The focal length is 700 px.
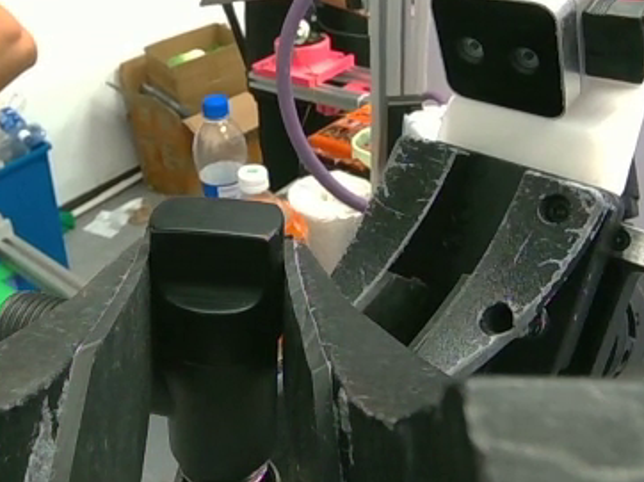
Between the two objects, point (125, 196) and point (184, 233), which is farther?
point (125, 196)

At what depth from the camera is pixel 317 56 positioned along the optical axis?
4.521 feet

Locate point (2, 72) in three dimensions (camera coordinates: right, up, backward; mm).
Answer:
(-421, 221, -866)

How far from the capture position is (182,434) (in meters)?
0.146

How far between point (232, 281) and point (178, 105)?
93.23 inches

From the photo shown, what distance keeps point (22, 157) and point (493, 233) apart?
6.417ft

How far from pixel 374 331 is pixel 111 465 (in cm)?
4.0

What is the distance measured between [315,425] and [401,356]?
18 mm

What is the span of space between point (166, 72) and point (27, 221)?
0.729m

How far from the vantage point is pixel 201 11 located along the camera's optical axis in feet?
9.010

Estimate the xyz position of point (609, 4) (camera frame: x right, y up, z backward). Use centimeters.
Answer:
(7.9, 6.5, -19.5)

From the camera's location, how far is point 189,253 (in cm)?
12.5

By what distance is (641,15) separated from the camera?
189 mm

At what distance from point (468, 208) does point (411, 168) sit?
2.1 centimetres

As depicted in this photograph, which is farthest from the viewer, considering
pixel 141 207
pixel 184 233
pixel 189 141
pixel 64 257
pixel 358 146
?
pixel 141 207

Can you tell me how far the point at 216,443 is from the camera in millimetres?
145

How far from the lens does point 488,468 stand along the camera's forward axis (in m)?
0.034

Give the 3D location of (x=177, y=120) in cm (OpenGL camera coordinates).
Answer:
(-51.4, 42.7, -241.6)

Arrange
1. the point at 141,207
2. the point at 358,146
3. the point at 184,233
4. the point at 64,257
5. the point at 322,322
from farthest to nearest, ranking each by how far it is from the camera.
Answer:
the point at 141,207 → the point at 64,257 → the point at 358,146 → the point at 184,233 → the point at 322,322

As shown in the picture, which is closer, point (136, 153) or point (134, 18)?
point (134, 18)

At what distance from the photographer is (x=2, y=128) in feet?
6.334

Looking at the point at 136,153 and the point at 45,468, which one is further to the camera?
the point at 136,153

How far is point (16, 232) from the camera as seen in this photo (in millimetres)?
2007
